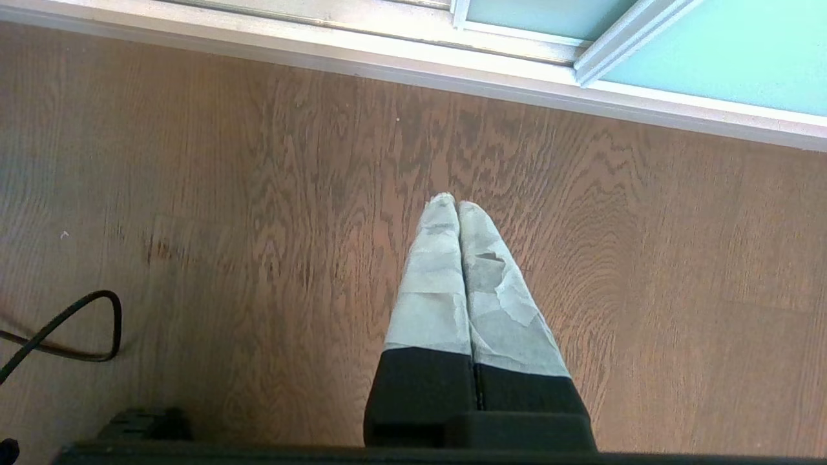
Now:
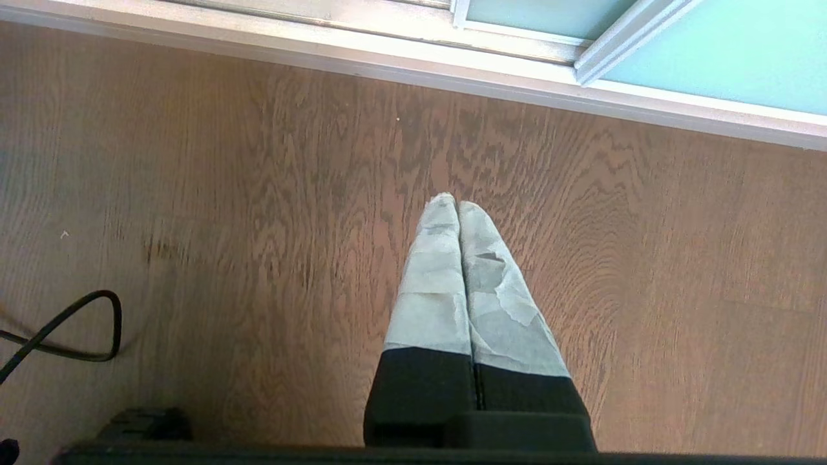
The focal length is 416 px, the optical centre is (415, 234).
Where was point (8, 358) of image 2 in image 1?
[8, 358]
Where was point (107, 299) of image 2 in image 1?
[107, 300]
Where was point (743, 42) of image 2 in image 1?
[742, 44]
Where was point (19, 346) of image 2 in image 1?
[19, 346]
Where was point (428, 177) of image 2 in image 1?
[428, 177]
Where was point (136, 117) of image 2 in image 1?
[136, 117]
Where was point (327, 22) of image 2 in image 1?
[327, 22]
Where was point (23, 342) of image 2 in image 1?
[23, 342]
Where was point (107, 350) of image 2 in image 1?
[107, 350]
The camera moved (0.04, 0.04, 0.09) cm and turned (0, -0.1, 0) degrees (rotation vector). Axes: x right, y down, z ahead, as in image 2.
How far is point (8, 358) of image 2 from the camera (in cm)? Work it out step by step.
Same point in image 1: (8, 358)
Lens distortion: small
With the camera's turn undone = (8, 358) rotated by (0, 0.1, 0) degrees = (9, 358)
Disparity in x = 9 − 8 = 1 px, too small to triangulate
Depth by eye ≈ 57.7 cm
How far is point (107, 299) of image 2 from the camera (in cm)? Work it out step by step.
Same point in image 1: (107, 300)
Lens distortion: small
With the camera's turn undone = (107, 300) rotated by (0, 0.1, 0) degrees = (108, 300)
Disparity in x = 108 − 107 = 1 px, too small to triangulate
Depth by eye ≈ 57.6 cm
